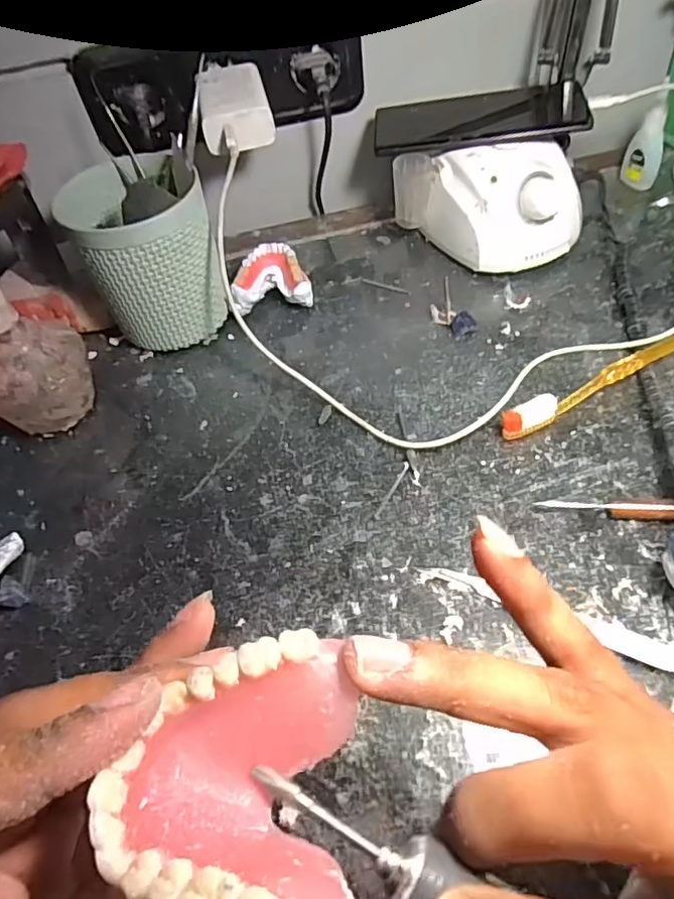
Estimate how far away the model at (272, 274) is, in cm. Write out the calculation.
Edge pixels: (230, 285), (312, 285)
Real span: about 6.5 cm
Span in the image = 312 - 230 = 82 px
Focal length: about 580 px
Distance from the camera = focal length * real span / span in the image = 580 * 6.5 / 82 = 46.0 cm
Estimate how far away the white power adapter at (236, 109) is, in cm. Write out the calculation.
Edge pixels: (229, 65), (242, 152)
Real span: about 6.7 cm
Span in the image = sqrt((242 - 229)^2 + (152 - 65)^2) = 88 px
Distance from the camera = focal length * real span / span in the image = 580 * 6.7 / 88 = 44.2 cm
